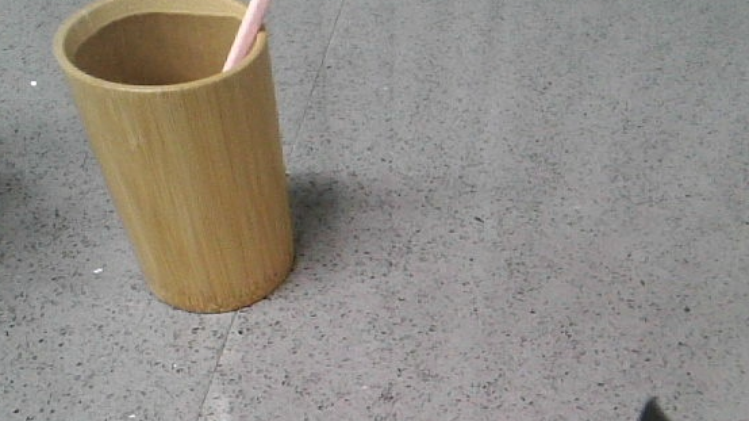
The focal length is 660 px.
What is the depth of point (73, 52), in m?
0.28
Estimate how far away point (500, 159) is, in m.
0.44
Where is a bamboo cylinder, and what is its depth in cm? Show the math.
Pixel: (184, 133)
Edge pixels: (106, 179), (275, 112)
Size in the image = √((275 − 106)² + (179 − 112)²) = 182 px
Real size ≈ 7.8 cm
Distance from the camera = focal length × real size / size in the image = 660 × 7.8 / 182 = 28.3 cm
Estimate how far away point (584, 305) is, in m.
0.36
